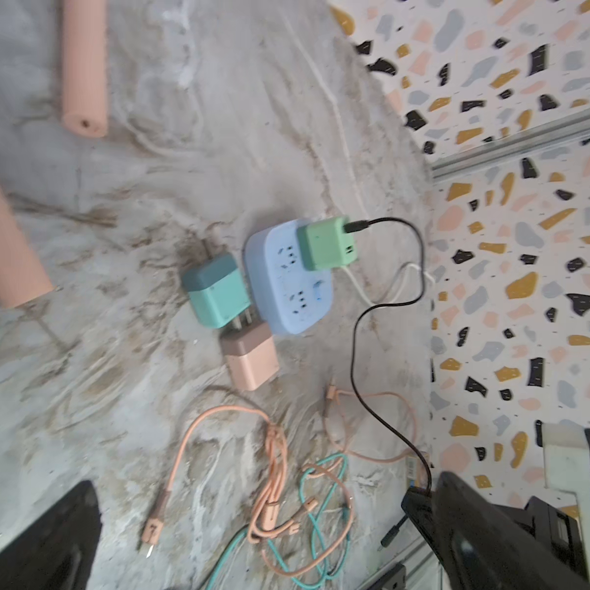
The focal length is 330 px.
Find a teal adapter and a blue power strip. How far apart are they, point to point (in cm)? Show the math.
Teal adapter: pixel (213, 283), depth ≈ 24.5 cm
Blue power strip: pixel (291, 289), depth ≈ 30.9 cm
Difference across the image ≈ 6.4 cm
Depth difference = 30.9 - 24.5 = 6.4 cm
Straight-line distance = √(difference across the image² + depth difference²) = √(6.4² + 6.4²) = 9.1 cm
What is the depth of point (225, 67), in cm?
30.2
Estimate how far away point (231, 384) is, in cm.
28.9
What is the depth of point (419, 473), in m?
0.56
